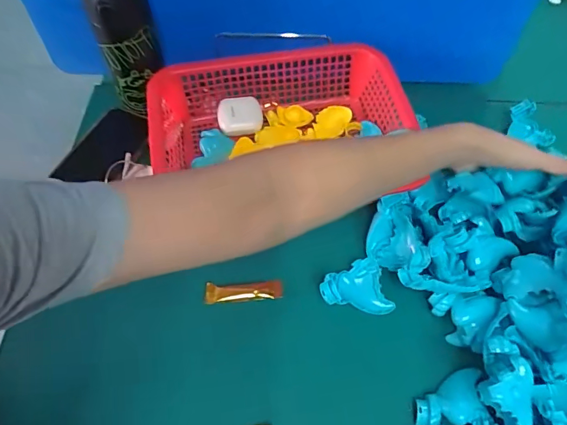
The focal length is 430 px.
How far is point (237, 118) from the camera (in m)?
0.514
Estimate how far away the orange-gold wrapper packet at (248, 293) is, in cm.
43.3
